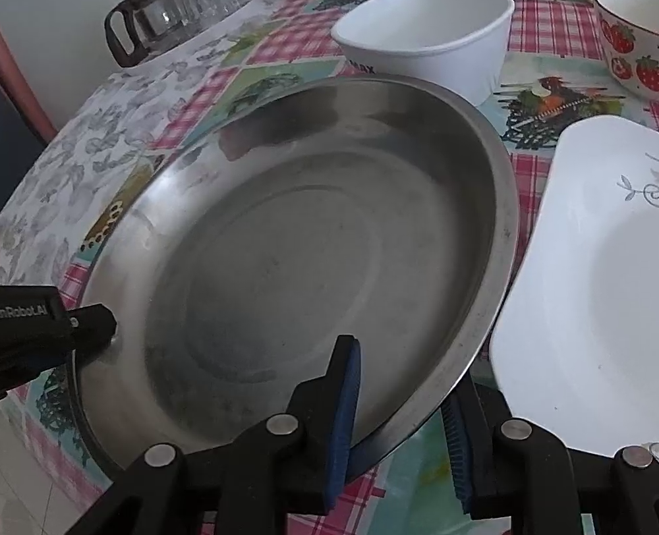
In camera coordinates, pixel (555, 319) has a depth of 13.4 centimetres.
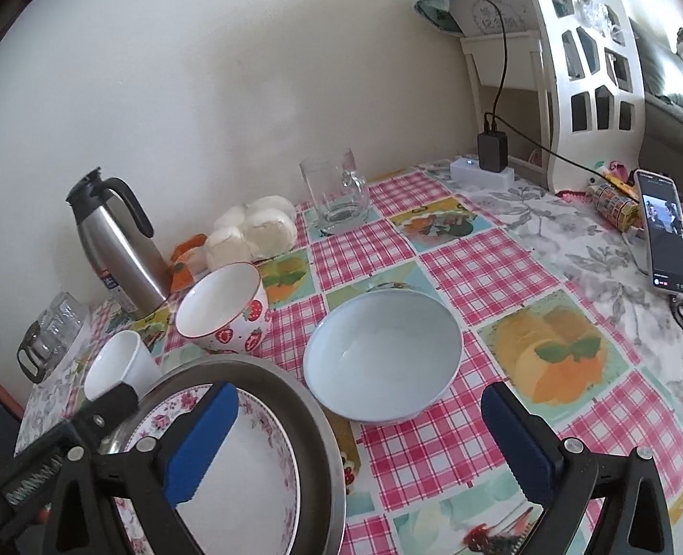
In camera coordinates, pixel (376, 97) has a depth of 53.1 centimetres.
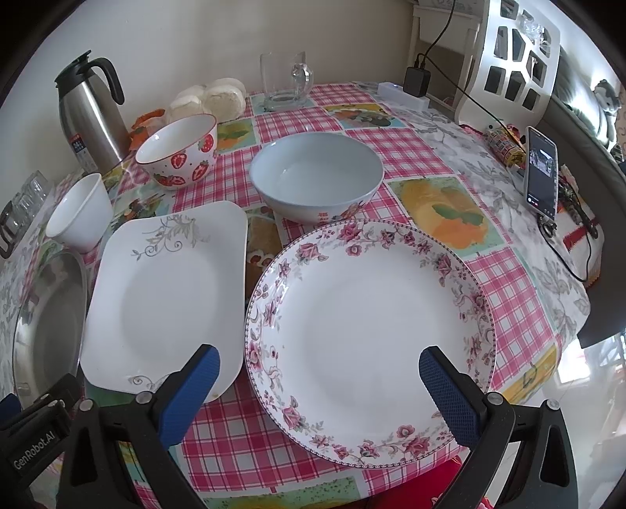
In camera coordinates, pixel (266, 106) has a depth of 36.7 centimetres.
